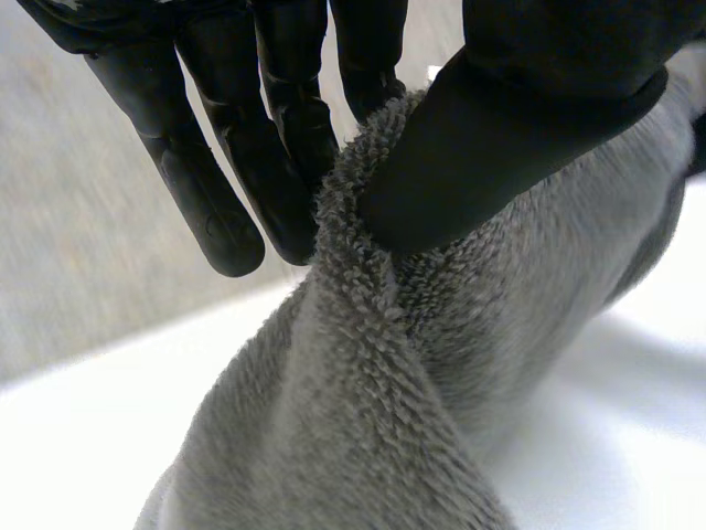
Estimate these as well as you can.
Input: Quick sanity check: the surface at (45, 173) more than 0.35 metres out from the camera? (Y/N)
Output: Y
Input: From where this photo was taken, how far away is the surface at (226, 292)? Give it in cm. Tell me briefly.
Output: The camera sees the surface at (226, 292) at a depth of 74.1 centimetres.
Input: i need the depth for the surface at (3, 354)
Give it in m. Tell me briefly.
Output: The surface at (3, 354) appears at a camera distance of 0.636 metres.
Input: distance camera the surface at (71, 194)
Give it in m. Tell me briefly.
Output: The surface at (71, 194) is at a depth of 0.634 metres.
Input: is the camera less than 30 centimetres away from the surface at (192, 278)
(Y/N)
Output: N
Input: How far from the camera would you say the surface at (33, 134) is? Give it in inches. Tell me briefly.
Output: From where the picture was taken, the surface at (33, 134) is about 23.8 inches away.
